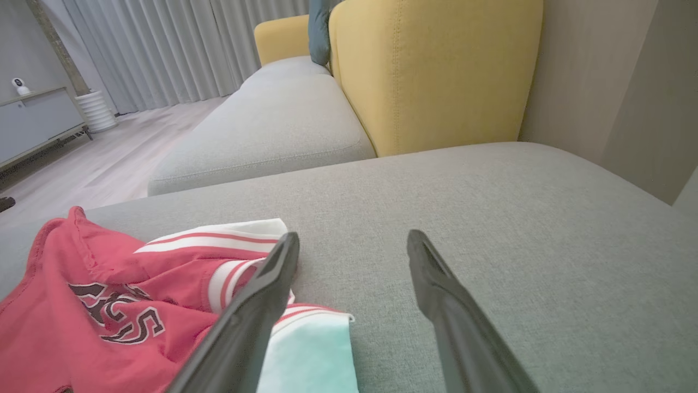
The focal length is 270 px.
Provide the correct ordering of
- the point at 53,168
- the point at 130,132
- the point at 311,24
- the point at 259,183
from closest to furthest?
the point at 259,183, the point at 311,24, the point at 53,168, the point at 130,132

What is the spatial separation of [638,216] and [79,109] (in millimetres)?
3682

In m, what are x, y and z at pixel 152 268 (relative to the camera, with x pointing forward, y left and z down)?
(0.202, 0.150, 0.038)

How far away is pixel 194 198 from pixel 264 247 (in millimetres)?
253

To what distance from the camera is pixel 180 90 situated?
3331mm

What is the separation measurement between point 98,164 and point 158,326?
2382mm

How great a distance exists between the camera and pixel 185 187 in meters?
0.608

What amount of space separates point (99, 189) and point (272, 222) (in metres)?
1.815

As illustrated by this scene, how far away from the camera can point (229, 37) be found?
10.174 feet

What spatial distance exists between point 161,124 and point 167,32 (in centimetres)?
128.3

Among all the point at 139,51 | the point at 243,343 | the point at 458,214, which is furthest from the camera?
the point at 139,51

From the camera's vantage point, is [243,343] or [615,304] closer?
[243,343]

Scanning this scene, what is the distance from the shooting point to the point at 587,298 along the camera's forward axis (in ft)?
0.667

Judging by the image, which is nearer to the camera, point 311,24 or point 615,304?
point 615,304

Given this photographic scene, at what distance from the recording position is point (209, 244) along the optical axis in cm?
20.5

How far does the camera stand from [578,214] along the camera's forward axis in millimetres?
281

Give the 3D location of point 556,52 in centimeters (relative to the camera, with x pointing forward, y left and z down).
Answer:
(47.5, -38.1, -30.7)

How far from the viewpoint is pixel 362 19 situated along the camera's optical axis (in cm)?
63.8

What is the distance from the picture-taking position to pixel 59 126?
2.170 metres

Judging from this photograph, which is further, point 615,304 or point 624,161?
point 624,161

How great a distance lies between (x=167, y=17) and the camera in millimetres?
2896

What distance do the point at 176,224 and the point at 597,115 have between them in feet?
2.194

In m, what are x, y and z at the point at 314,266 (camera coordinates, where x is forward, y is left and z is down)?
(0.254, 0.033, 0.045)
